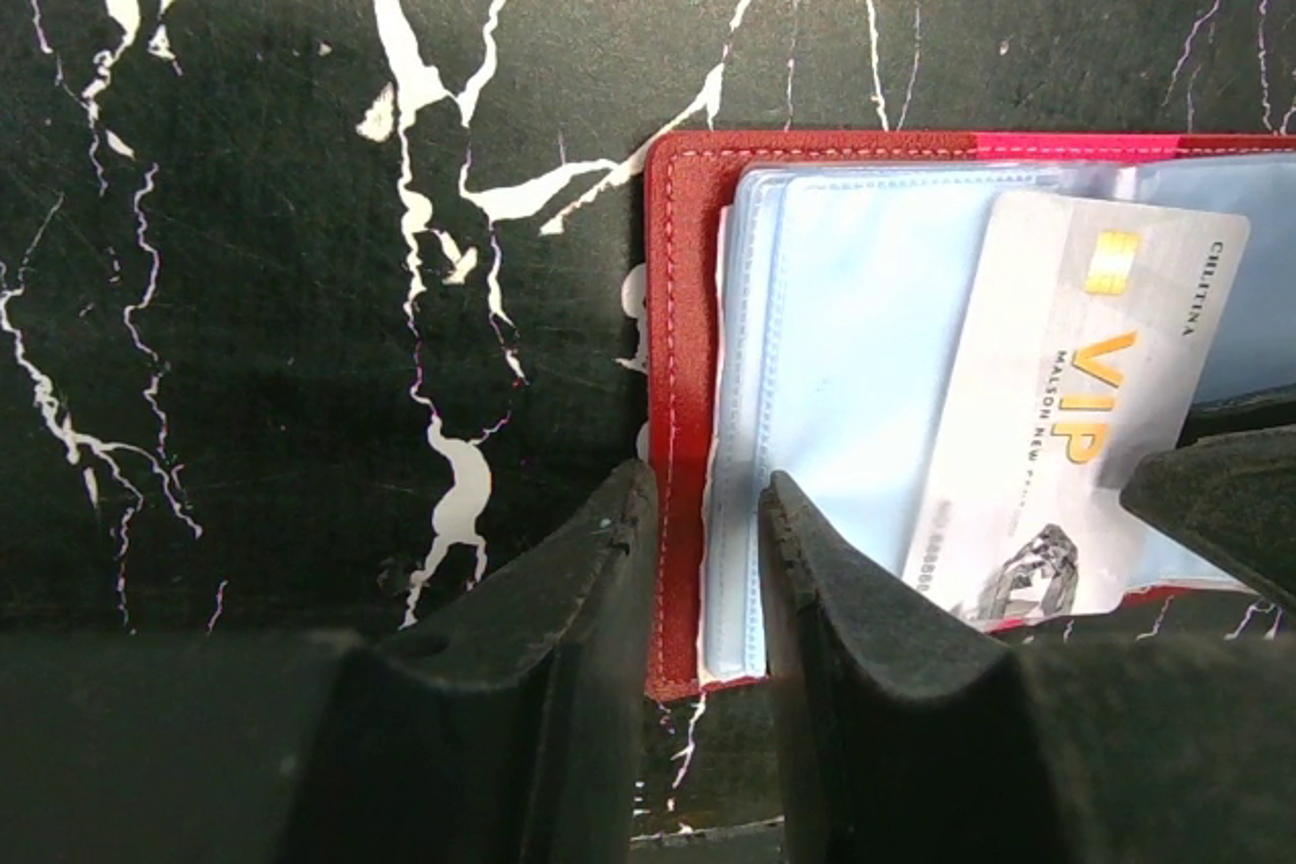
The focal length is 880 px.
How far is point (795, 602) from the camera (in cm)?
9.2
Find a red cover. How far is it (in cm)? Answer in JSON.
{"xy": [699, 159], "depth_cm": 13.6}
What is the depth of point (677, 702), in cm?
17.3
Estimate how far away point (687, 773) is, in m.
0.180
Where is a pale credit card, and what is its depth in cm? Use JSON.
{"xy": [1103, 278], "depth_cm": 15.7}
